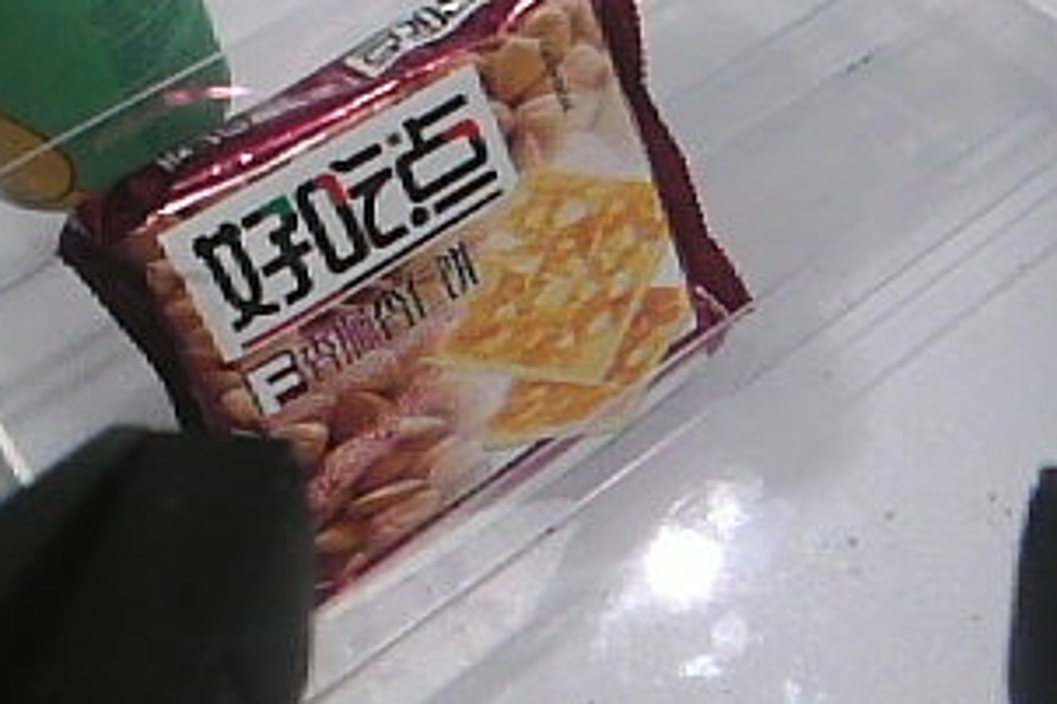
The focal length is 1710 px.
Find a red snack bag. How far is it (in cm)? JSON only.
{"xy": [425, 271], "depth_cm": 39.6}
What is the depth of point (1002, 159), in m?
0.525
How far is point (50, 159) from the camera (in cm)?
38.0
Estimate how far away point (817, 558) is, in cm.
43.4
